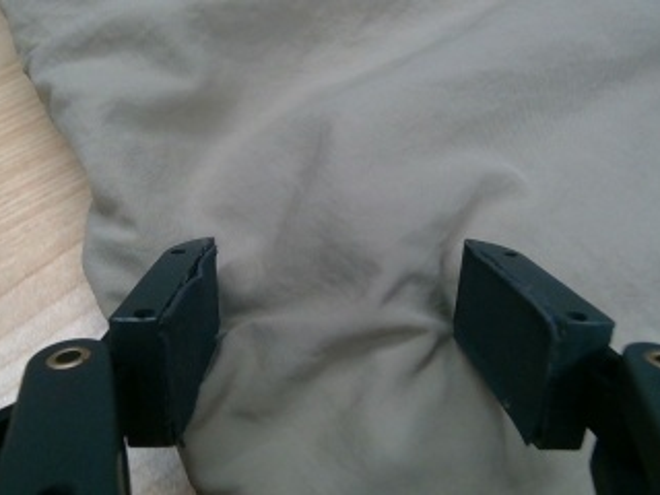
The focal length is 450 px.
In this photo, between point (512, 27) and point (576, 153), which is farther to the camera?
point (512, 27)

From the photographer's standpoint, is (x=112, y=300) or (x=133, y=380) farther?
(x=112, y=300)

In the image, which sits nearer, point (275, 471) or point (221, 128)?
point (275, 471)

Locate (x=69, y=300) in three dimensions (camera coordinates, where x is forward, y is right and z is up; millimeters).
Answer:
(107, -66, -13)

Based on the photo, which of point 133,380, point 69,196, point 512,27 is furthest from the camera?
point 512,27

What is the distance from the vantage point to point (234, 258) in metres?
0.10

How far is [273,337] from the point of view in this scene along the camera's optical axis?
0.298ft

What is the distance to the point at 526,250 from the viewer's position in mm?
107

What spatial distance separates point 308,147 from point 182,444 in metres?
0.07

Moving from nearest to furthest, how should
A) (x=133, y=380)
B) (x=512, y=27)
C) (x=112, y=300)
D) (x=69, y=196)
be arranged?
1. (x=133, y=380)
2. (x=112, y=300)
3. (x=69, y=196)
4. (x=512, y=27)

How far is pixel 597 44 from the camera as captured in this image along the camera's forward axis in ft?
0.50

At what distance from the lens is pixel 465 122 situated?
12.9 centimetres

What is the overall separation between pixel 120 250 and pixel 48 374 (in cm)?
4.3

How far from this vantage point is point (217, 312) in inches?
3.61

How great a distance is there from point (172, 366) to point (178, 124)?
7.5 centimetres

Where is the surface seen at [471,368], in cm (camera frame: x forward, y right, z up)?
(9.3, 2.8, -2.4)

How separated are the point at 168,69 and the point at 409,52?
0.08 meters

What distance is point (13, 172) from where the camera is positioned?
12.6cm

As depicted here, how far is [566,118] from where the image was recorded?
138 millimetres

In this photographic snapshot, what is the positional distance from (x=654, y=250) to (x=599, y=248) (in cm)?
1.2

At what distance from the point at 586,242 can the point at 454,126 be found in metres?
0.04

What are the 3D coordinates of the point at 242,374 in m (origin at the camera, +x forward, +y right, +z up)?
(0.087, -0.017, -0.025)

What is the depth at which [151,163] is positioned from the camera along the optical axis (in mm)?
110
